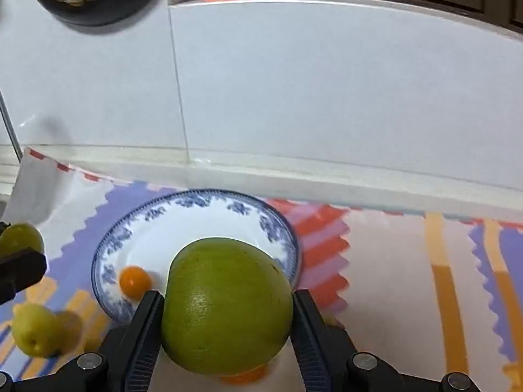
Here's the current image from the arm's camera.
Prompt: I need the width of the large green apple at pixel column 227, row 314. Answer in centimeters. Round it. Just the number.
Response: 4

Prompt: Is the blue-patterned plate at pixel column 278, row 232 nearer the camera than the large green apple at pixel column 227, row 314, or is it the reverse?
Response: large green apple

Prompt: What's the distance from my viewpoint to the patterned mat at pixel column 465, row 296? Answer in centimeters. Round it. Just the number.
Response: 26

